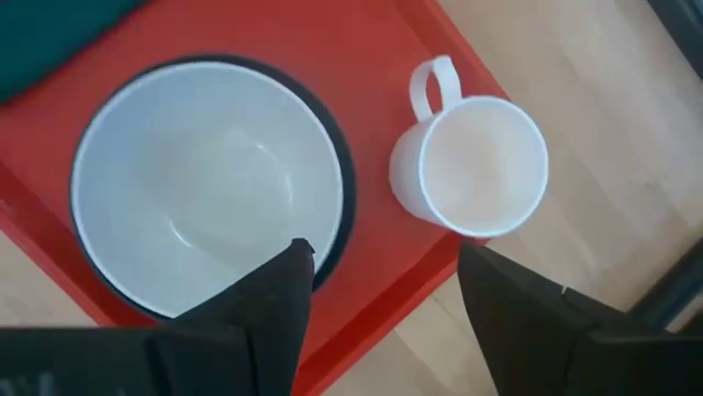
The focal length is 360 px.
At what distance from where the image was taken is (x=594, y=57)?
0.333 metres

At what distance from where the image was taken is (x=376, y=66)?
0.987 ft

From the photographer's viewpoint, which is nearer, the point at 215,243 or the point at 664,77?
the point at 215,243

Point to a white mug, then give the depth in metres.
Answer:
(482, 165), 0.249 metres

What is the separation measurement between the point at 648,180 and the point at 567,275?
0.128m

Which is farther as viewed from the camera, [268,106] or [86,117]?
[86,117]

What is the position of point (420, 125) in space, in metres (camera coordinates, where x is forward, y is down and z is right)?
(0.243, -0.049, 0.048)

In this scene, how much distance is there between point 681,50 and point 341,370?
0.443m

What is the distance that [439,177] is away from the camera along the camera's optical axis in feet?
0.889

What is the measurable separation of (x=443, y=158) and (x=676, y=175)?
27.2 centimetres

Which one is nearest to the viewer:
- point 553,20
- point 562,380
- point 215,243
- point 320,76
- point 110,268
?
point 562,380

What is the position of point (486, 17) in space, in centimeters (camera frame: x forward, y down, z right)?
(31.5, -16.1, 12.1)

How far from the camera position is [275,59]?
0.287 metres

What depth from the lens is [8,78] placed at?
251mm

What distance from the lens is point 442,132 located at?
25.2cm

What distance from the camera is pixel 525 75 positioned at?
0.323 metres

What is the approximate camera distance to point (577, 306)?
65 millimetres

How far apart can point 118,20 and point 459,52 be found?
270 millimetres
